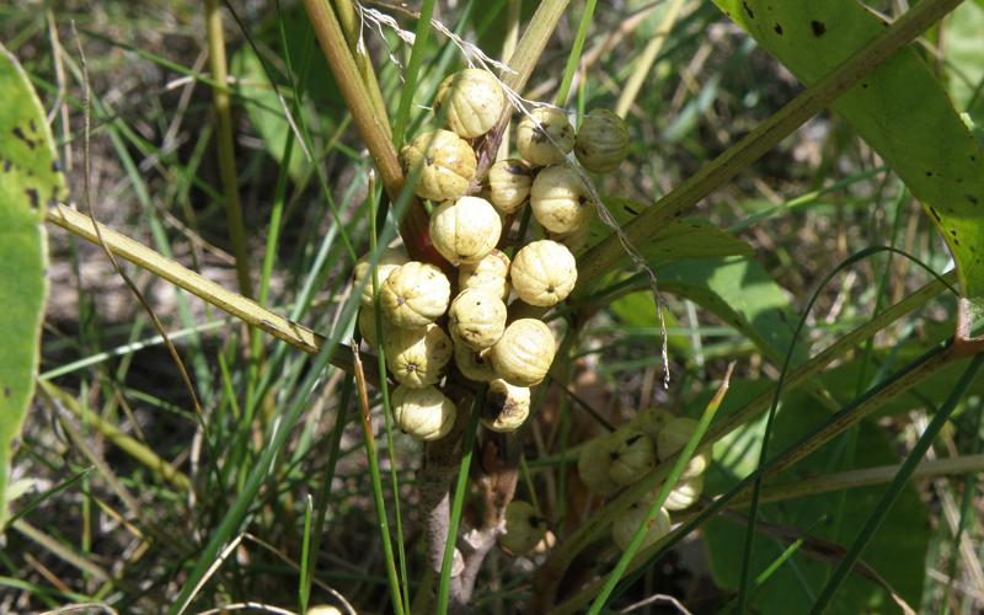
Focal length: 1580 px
[request] How long would a straight line from the round seed pod at x=439, y=164 to the broad green leaf at x=672, y=235 be? Report lengths in m.
[reply] 0.022 m
[request] What's the depth to the plant stem at x=202, y=288? Report lengths in m.
[reply] 0.111 m
[request] From the camera, how far is the round seed pod at x=439, y=164? Report lengths in m.
[reply] 0.109 m
[request] Need to know the nearer one: the spot at pixel x=21, y=127 or the broad green leaf at x=672, y=235.
[reply] the spot at pixel x=21, y=127
[request] Quick check: how far is the cluster of round berries at x=480, y=257 from the plant stem at x=202, y=288? Report lengths in m.
[reply] 0.020 m
[request] I'd like the distance from the camera to the cluster of round berries at x=480, y=257. Report lengths in m.
[reply] 0.111 m
[request] What's the camera's distance to the spot at pixel x=549, y=212? Report lengths in m.
[reply] 0.112 m
